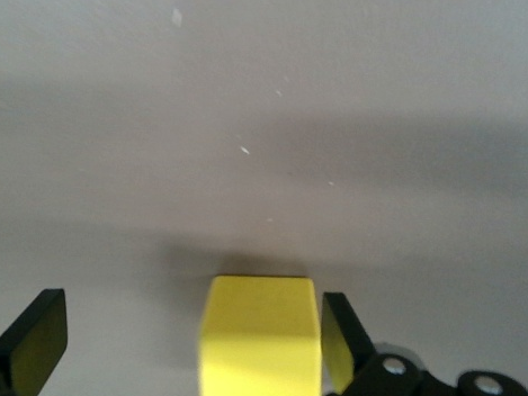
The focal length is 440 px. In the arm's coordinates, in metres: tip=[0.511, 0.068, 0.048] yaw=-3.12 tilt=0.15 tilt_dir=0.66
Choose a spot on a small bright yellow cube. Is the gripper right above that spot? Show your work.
Small bright yellow cube: pixel (260, 339)
Going straight down, the gripper lands at: (216, 243)
Error right in the picture ≈ 0.024 m
Error up in the picture ≈ -0.017 m
Picture right, in the arm's axes = (cos(yaw), sin(yaw)) = (cos(-3.12), sin(-3.12)) = (-1.000, -0.022)
Picture up, in the arm's axes = (-sin(yaw), cos(yaw)) = (0.022, -1.000)
Move = error right × picture right + error up × picture up = 0.024 × (-1.000, -0.022) + (-0.017) × (0.022, -1.000) = (-0.024, 0.016) m
Goal = tip + move = (0.511, 0.068) + (-0.024, 0.016) = (0.487, 0.084) m
Length of the move = √((-0.024)² + 0.016²) = 0.029 m
Lined up (within 0.02 m)? 0.029 ≥ 0.02, so no
